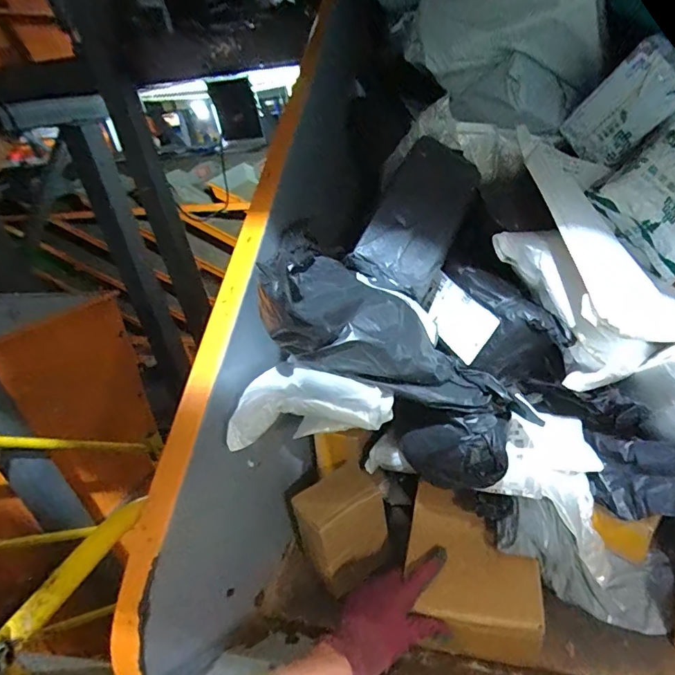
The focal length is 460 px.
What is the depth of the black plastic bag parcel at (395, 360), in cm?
54.5
